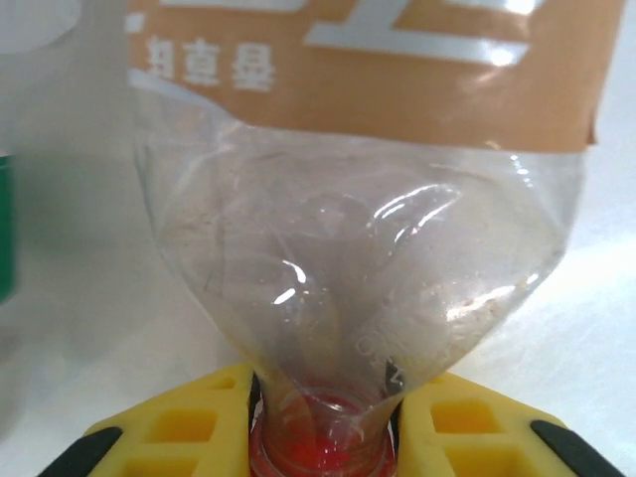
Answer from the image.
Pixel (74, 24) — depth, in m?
About 0.086 m.
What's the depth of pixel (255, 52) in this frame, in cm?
About 8.5 cm.
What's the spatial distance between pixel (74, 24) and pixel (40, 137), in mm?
About 27 mm.
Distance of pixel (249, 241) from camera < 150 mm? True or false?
True.
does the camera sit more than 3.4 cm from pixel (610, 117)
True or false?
True.
